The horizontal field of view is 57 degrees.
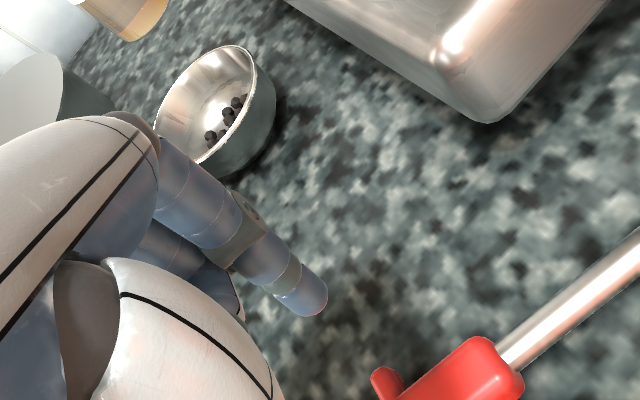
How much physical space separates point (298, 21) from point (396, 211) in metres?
0.182

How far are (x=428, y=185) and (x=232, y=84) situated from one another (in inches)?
6.93

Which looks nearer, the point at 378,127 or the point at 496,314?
the point at 496,314

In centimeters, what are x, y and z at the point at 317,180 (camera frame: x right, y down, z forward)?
(-0.1, -1.1, 33.3)

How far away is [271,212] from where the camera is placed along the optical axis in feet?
1.128

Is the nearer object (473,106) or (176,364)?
(176,364)

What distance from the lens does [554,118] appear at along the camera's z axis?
0.856ft

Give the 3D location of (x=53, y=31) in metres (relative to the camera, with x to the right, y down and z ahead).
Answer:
(-0.272, -0.172, 0.606)

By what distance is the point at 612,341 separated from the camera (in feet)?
0.690

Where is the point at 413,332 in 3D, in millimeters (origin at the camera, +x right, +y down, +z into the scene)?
(41, 58, 258)

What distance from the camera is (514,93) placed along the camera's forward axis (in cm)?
22.5

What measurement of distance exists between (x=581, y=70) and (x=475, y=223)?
83 millimetres

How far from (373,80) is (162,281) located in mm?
271

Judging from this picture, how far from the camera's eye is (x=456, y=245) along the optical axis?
263 mm

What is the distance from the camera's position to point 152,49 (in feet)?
1.722

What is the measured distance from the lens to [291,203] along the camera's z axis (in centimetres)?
33.7

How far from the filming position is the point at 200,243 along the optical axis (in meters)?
0.154

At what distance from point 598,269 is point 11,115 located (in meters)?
0.451

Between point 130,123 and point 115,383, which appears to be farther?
point 130,123

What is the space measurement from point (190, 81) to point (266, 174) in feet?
0.300

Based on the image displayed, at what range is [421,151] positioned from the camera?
29.7 cm

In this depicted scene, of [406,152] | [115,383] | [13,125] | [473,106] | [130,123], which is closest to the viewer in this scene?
[115,383]

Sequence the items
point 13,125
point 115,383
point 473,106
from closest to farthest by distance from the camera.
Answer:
1. point 115,383
2. point 473,106
3. point 13,125
